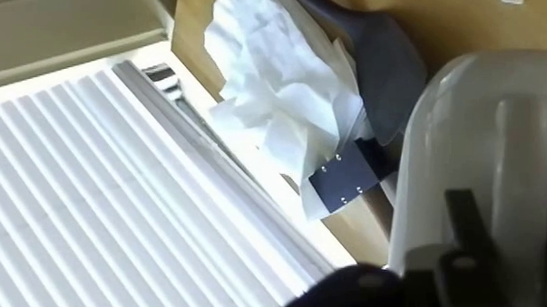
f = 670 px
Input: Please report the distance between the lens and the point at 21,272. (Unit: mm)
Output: 746 mm
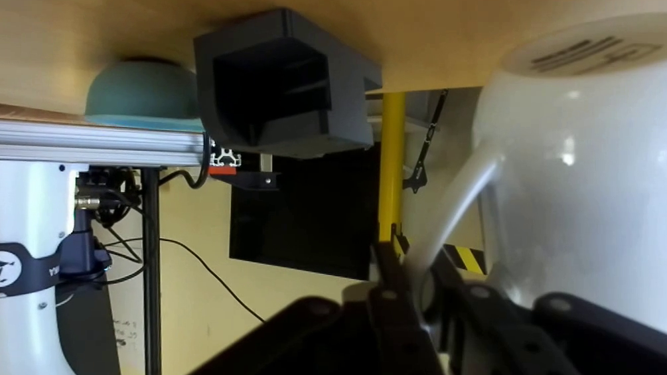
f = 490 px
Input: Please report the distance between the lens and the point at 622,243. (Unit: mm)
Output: 152 mm
